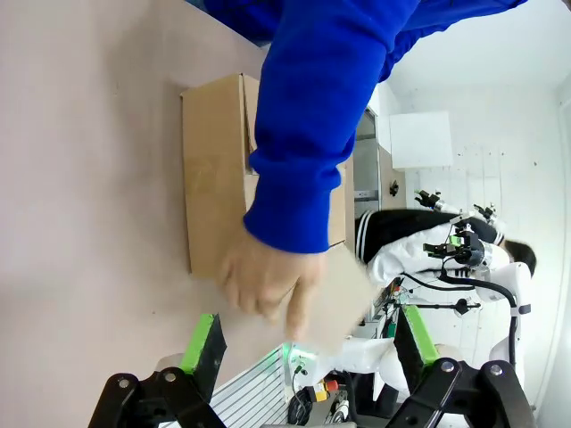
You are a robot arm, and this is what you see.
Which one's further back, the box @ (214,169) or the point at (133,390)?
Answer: box @ (214,169)
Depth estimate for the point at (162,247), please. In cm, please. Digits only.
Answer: 38
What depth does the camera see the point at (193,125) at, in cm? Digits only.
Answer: 39
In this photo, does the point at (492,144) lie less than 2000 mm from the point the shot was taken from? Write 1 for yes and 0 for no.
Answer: 0
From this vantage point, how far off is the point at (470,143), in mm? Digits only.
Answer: 2527
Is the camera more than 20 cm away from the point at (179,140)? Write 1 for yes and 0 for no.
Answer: 1
